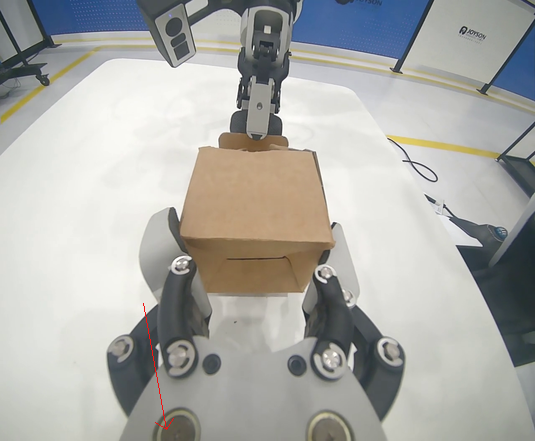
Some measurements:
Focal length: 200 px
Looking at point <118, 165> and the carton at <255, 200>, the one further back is point <118, 165>.
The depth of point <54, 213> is 196mm.
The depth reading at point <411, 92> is 2143mm.
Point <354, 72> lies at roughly 2310mm from the camera.
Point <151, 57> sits 2033mm from the camera.
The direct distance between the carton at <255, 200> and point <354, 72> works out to 3089mm.
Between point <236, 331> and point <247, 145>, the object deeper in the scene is point <247, 145>.
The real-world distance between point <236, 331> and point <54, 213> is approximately 221mm.
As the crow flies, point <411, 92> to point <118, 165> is 3068mm.
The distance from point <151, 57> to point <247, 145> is 2733mm.
